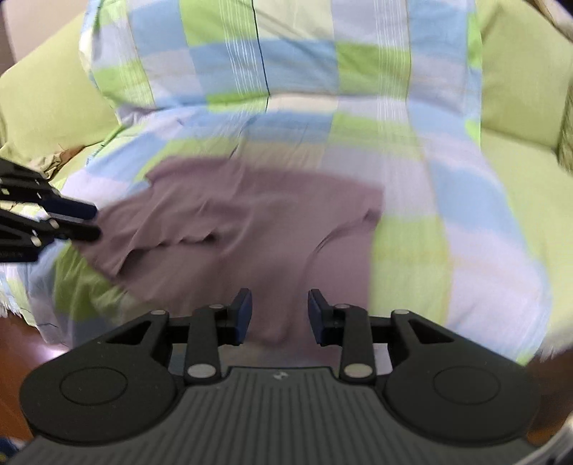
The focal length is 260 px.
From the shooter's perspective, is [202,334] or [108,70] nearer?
[202,334]

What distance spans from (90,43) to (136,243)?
722 mm

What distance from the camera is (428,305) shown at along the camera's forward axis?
0.224 m

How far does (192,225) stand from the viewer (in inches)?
11.69

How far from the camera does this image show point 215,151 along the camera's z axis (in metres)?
0.440

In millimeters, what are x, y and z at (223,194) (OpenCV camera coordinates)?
(-70, -43, 331)

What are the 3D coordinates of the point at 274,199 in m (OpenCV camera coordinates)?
(-0.005, -0.035, 0.318)

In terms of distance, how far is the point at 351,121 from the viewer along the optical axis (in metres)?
0.487

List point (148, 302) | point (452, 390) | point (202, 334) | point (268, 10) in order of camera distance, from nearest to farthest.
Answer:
point (452, 390) → point (202, 334) → point (148, 302) → point (268, 10)

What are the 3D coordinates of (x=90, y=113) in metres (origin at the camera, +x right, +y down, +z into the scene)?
(-0.651, -0.398, 0.692)

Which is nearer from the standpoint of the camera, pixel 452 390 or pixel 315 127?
pixel 452 390

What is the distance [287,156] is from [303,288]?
0.754 ft

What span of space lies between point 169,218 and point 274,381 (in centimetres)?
29.1

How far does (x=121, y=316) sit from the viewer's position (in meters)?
0.232

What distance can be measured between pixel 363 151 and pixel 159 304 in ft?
1.200

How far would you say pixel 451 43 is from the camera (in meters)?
0.391

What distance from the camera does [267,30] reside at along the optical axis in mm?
478

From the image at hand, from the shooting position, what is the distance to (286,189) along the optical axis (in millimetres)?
341

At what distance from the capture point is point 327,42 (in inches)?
18.72

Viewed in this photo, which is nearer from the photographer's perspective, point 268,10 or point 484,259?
point 484,259

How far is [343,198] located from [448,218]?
0.466 ft

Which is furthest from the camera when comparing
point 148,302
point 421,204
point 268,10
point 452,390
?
point 268,10

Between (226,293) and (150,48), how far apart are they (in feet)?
2.268
